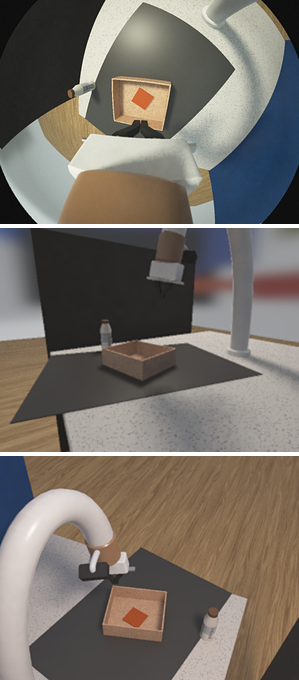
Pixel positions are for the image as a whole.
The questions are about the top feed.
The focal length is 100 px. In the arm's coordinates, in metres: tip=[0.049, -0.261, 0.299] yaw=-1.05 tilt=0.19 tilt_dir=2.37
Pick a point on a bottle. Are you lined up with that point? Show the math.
Bottle: pixel (82, 89)
Going straight down, the gripper lands at: (157, 89)
Offset right in the picture ≈ -0.266 m
Offset up in the picture ≈ 0.010 m
Picture right, in the arm's axes = (cos(yaw), sin(yaw)) = (cos(-1.05), sin(-1.05)) = (0.498, -0.867)
Picture up, in the arm's axes = (-sin(yaw), cos(yaw)) = (0.867, 0.498)
Move = offset right × picture right + offset up × picture up = -0.266 × (0.498, -0.867) + 0.010 × (0.867, 0.498) = (-0.124, 0.236) m
Target = tip + move = (0.049, -0.261) + (-0.124, 0.236) = (-0.075, -0.025) m
Length of the move = √((-0.124)² + 0.236²) = 0.267 m
Lined up (within 0.02 m)? 0.267 ≥ 0.02, so no
